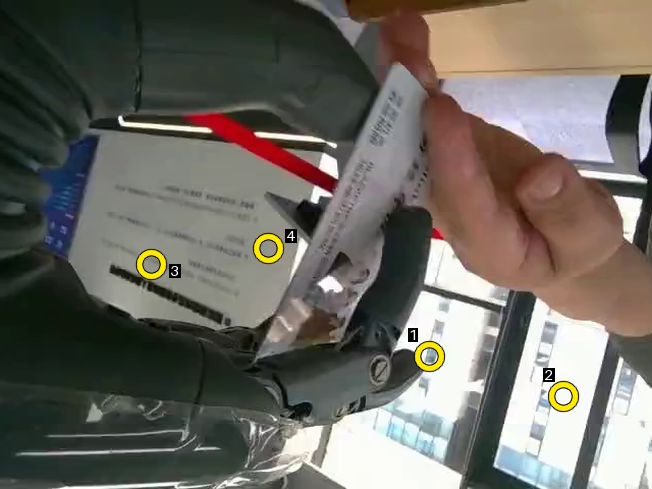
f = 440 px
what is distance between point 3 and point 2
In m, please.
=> roughly 3.47 m
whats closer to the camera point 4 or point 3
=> It's point 4.
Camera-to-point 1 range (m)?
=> It's roughly 3.60 m from the lens.
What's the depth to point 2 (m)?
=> Estimated at 2.98 m.
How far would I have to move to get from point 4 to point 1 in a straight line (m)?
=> roughly 1.60 m
